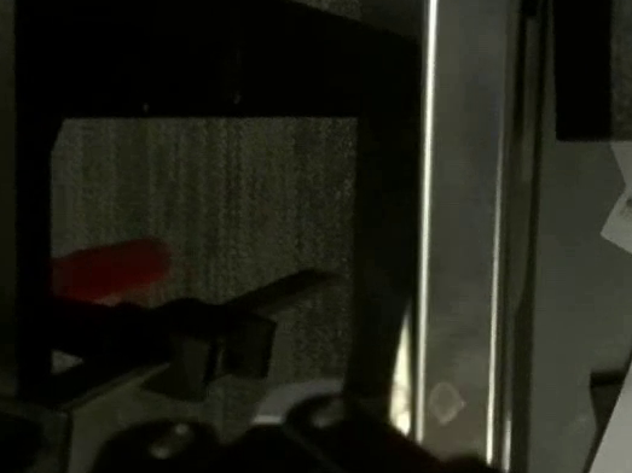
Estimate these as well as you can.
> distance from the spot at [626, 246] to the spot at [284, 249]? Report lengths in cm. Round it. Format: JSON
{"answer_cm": 82}
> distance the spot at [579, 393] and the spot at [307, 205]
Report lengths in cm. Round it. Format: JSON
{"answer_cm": 80}
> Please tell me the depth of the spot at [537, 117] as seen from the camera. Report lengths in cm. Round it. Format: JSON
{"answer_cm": 23}
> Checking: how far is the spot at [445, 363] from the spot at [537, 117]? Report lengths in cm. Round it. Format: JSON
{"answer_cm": 8}
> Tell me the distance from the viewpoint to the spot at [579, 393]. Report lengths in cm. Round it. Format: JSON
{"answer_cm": 24}
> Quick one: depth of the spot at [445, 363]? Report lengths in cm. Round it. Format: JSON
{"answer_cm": 18}
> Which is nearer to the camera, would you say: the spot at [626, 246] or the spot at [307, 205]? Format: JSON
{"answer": "spot at [626, 246]"}
